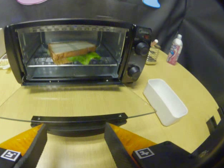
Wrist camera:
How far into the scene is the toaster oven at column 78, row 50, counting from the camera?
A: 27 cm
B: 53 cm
A
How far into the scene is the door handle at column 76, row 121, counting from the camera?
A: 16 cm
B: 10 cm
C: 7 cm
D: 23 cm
A
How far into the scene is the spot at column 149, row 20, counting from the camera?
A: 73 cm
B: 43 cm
A
